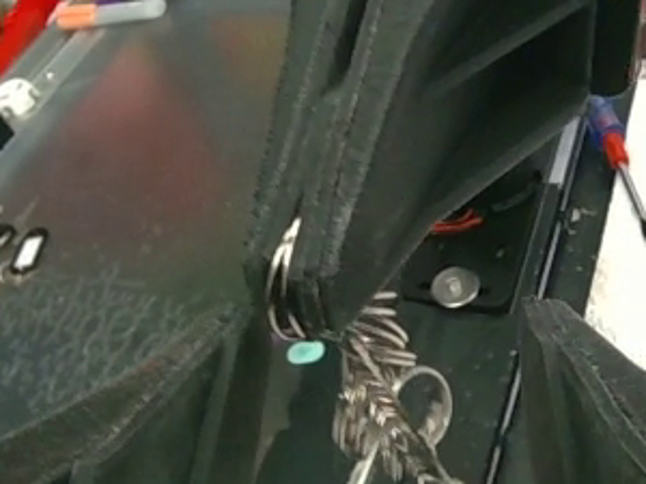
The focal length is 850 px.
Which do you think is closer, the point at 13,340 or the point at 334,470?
the point at 334,470

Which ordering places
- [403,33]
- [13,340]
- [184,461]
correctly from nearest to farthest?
[184,461]
[403,33]
[13,340]

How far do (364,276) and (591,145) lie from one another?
18.88 inches

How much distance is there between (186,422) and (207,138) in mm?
623

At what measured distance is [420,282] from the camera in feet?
1.721

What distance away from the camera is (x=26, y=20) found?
144.8cm

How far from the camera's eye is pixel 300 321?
0.417 ft

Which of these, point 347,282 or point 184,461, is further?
point 347,282

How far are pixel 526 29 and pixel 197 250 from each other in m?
0.494

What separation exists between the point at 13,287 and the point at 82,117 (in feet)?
0.658

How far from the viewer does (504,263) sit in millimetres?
511

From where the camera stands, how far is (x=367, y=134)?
121 mm

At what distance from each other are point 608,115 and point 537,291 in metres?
0.145

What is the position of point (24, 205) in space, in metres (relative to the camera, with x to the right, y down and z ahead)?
(-0.242, -0.031, 0.725)

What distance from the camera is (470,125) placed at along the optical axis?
0.153m

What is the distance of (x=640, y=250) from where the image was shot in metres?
0.493

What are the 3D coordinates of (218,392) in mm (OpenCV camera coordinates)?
(-13, 19, 111)

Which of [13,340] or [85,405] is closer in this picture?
[85,405]

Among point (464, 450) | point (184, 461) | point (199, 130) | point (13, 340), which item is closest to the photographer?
point (184, 461)

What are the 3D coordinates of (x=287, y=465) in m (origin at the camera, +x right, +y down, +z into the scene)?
(-0.018, 0.123, 0.474)

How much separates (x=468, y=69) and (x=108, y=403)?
7.5cm

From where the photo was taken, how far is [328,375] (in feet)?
1.656

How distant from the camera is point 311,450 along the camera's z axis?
47.5 cm
